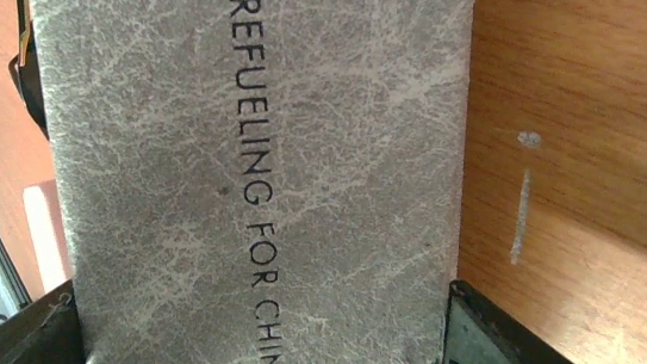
### Up-down offset from the TCP line to the grey case @ x=253, y=17, per the wrist camera?
Up 2.2 in.

